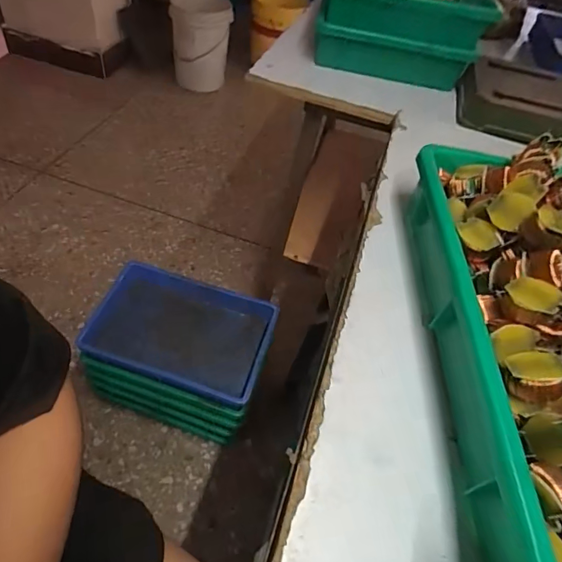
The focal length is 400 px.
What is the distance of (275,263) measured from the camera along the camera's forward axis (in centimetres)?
130.8

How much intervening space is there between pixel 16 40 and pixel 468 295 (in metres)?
2.543

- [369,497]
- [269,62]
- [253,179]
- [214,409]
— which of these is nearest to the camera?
[369,497]

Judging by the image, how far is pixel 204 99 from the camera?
77.56 inches

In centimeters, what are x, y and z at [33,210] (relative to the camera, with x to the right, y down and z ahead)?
(-88.2, -25.1, 134.8)

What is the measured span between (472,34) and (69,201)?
128.3 cm

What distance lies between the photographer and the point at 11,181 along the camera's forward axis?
55.07 inches

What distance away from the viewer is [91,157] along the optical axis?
158.4 cm

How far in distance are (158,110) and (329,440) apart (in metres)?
2.017

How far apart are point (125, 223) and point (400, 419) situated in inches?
50.62

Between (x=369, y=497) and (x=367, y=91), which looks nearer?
(x=369, y=497)

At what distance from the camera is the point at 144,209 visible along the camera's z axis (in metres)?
1.428

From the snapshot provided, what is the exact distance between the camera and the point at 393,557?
8.96 inches

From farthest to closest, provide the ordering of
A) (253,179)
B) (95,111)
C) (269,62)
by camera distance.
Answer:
(95,111), (253,179), (269,62)

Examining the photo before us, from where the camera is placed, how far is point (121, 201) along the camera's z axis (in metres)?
1.428

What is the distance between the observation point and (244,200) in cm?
155.4

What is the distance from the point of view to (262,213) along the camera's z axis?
147.4 cm

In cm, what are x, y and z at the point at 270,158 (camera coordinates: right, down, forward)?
(-5.3, -49.3, 167.6)

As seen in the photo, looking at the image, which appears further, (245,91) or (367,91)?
(245,91)

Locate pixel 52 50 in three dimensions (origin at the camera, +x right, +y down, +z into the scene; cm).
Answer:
(-115.0, -114.9, 195.7)

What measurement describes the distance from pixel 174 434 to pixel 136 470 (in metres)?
0.116

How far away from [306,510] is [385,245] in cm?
25.3

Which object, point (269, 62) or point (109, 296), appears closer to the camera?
point (269, 62)
